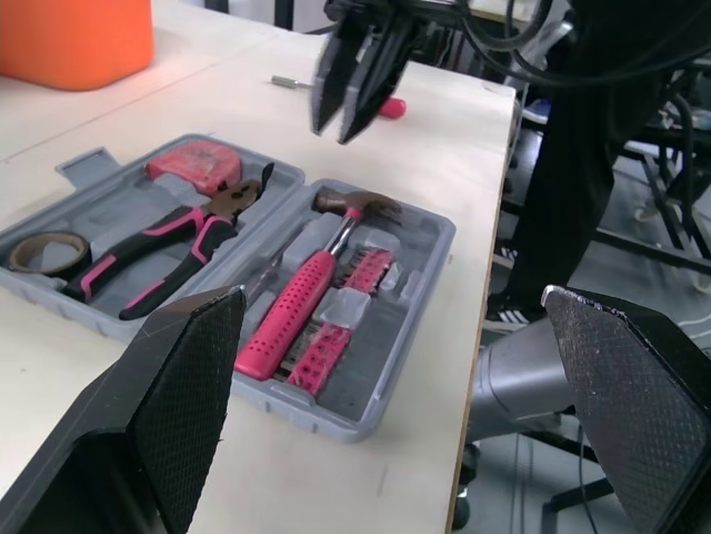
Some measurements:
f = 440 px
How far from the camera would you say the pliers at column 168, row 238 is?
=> I'd estimate 283 mm.
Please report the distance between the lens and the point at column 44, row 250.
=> 264 mm or so.
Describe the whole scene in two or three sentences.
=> An open grey tool case holding pink-handled tools lies on a pale tabletop, with a pink-handled tool and an orange object farther back. Black gripper jaws show at the lower corners, and another dark gripper reaches in from the top. To the right, the legs of someone in dark trousers and striped shoes can be seen beyond the table's edge.
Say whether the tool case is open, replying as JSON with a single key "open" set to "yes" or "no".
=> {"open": "yes"}
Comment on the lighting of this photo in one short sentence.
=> The tabletop is brightly lit, while the area beyond its right edge is much darker.
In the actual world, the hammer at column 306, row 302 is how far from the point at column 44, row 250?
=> Somewhere around 164 mm.
